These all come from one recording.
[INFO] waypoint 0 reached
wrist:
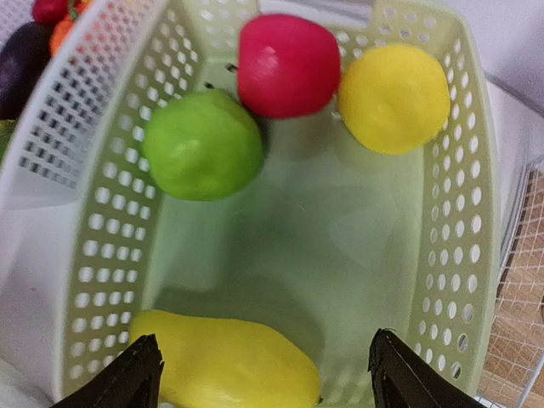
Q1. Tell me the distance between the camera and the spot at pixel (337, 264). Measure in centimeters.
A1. Looking through the camera, the spot at pixel (337, 264) is about 19.0 centimeters away.

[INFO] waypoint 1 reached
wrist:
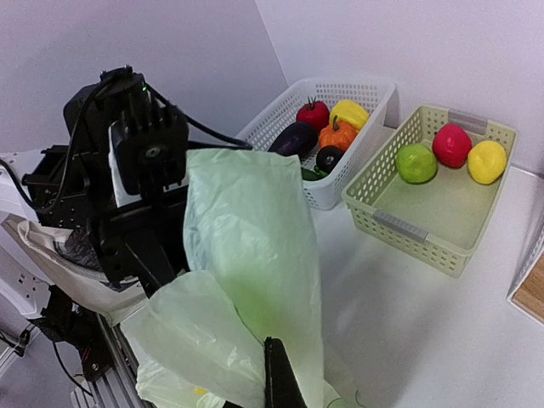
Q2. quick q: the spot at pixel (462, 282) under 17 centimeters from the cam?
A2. No

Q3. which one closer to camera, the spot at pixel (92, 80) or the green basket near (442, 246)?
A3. In this photo, of the spot at pixel (92, 80) and the green basket near (442, 246), the one closer to the camera is the green basket near (442, 246).

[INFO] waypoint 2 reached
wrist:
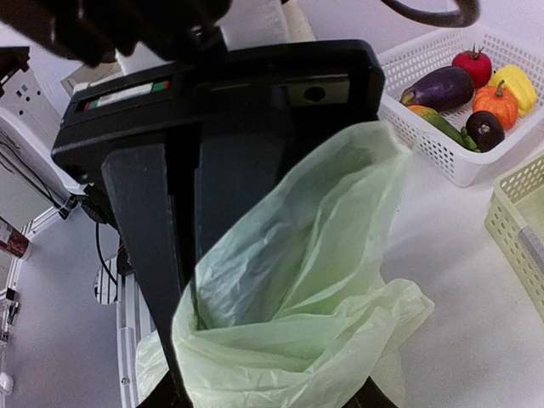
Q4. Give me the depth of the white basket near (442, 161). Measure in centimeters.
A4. From the viewpoint of this photo, the white basket near (442, 161) is 34.1 centimeters away.

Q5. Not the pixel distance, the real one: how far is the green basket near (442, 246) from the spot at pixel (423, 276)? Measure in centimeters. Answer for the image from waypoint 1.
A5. The distance separating the green basket near (442, 246) and the spot at pixel (423, 276) is roughly 8.6 centimeters.

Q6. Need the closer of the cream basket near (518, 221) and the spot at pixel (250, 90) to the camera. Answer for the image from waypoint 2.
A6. Measured from the camera, the closer of the cream basket near (518, 221) and the spot at pixel (250, 90) is the spot at pixel (250, 90).

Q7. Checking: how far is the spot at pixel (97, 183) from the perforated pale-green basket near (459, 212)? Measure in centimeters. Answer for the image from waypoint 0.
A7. The segment joining the spot at pixel (97, 183) and the perforated pale-green basket near (459, 212) has a length of 20.5 centimeters.

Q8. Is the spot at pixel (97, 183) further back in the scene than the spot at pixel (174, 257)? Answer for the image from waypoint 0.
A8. No

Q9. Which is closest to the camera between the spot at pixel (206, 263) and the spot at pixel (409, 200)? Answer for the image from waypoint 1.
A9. Depth-wise, of the spot at pixel (206, 263) and the spot at pixel (409, 200), the nearer is the spot at pixel (206, 263).

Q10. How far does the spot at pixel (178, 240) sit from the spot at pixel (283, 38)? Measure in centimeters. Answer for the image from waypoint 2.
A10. The direct distance between the spot at pixel (283, 38) and the spot at pixel (178, 240) works out to 6.1 centimeters.

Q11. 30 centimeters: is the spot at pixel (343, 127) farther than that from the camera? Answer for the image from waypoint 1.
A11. Yes

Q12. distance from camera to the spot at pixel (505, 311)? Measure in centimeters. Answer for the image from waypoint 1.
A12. The spot at pixel (505, 311) is at a depth of 27.8 centimeters.

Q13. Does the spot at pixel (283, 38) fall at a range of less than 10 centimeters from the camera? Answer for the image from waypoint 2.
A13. Yes

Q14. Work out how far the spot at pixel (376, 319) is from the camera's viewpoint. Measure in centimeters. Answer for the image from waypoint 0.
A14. The spot at pixel (376, 319) sits 17.9 centimeters from the camera.

